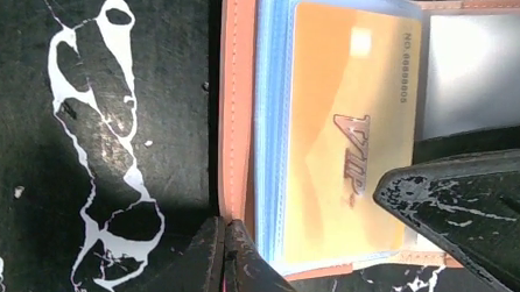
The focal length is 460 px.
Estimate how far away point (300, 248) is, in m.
0.155
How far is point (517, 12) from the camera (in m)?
0.169
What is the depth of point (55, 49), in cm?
12.5
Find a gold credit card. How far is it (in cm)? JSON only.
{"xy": [356, 57], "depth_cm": 15.4}
